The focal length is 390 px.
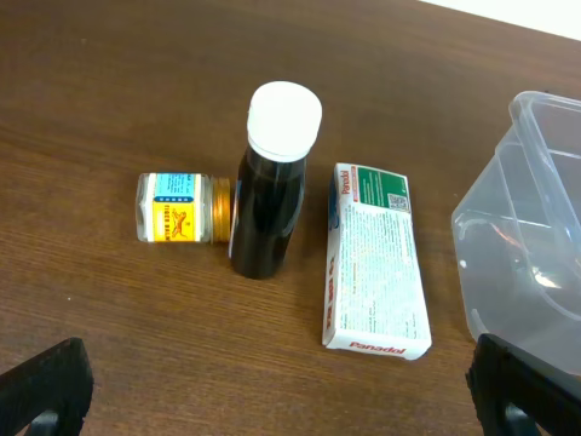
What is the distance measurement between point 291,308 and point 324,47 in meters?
0.30

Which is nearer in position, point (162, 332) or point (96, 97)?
point (162, 332)

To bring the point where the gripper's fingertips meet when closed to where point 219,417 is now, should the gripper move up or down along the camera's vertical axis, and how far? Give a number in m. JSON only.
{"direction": "down", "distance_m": 0.061}

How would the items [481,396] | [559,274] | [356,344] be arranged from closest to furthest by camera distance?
[481,396]
[559,274]
[356,344]

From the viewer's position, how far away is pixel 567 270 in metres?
0.17

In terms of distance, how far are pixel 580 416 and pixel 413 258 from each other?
0.17 m

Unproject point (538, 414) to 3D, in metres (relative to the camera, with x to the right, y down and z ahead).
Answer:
(0.046, 0.036, 0.072)

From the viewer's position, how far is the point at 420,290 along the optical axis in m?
0.22

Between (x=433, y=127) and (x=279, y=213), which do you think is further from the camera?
(x=433, y=127)

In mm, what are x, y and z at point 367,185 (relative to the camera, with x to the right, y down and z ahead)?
(50, -21, 258)

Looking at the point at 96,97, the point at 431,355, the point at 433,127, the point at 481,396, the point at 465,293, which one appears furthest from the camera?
the point at 433,127

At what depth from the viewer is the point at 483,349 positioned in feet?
0.30

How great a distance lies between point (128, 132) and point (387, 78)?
25.8 cm

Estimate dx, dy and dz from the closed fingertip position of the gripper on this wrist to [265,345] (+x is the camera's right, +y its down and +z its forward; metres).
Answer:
(-0.011, 0.035, 0.117)

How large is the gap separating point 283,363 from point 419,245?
129 mm

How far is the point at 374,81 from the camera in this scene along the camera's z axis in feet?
1.29

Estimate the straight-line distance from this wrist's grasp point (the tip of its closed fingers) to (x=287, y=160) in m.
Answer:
0.09

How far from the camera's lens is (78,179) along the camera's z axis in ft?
0.83

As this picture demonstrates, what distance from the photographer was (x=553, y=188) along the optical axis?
188 mm

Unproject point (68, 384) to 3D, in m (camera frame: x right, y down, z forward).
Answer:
(-0.049, 0.037, 0.085)

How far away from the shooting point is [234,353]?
20.6 centimetres

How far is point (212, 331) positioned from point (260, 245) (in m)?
0.05

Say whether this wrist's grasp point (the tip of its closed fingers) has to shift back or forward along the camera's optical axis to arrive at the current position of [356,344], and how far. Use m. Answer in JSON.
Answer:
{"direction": "forward", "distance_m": 0.108}

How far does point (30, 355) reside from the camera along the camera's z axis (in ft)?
0.61

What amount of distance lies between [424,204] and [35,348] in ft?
0.86

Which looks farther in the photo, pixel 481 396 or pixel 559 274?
pixel 559 274

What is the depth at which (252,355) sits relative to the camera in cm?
20.7
